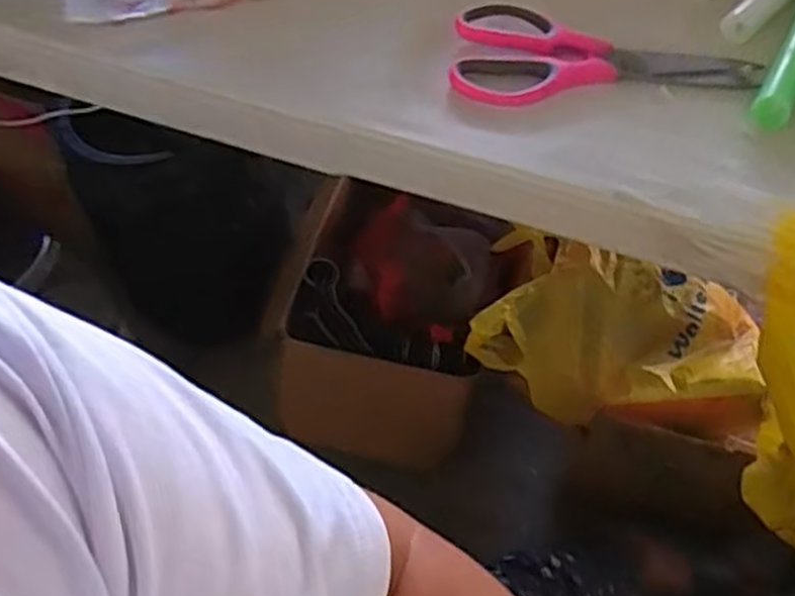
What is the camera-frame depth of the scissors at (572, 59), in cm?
51.7
